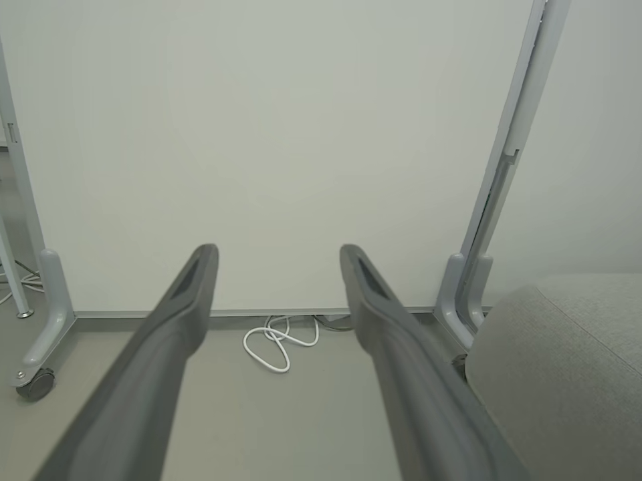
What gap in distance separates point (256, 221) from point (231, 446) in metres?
0.434

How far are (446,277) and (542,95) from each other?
0.454 metres

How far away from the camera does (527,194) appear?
802mm

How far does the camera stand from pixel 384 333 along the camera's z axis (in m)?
0.076

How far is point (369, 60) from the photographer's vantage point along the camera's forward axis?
0.607 m

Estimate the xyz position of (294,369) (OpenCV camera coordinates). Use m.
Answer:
(-0.061, 0.298, 0.759)

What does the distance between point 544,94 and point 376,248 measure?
47.1 centimetres

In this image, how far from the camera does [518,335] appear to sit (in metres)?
0.532

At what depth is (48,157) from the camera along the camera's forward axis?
0.572 m

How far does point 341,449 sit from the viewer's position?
608 millimetres

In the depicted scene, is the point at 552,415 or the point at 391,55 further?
the point at 391,55

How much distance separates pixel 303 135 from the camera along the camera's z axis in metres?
0.646

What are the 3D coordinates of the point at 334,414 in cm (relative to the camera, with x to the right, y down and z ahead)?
(2.6, 35.0, 67.0)

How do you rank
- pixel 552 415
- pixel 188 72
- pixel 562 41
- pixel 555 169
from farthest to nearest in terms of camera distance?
pixel 555 169 > pixel 562 41 > pixel 188 72 > pixel 552 415

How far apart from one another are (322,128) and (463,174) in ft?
1.104

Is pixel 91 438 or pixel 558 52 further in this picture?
pixel 558 52

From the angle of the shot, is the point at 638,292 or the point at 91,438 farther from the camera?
the point at 638,292

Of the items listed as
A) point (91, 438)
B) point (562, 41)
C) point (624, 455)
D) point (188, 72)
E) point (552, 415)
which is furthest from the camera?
point (562, 41)

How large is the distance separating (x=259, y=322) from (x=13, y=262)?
0.656m

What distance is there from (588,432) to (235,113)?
0.699 metres

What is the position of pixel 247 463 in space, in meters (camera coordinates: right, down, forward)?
(-0.128, 0.388, 0.562)

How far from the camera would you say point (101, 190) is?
617mm

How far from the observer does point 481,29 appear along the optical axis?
2.034ft
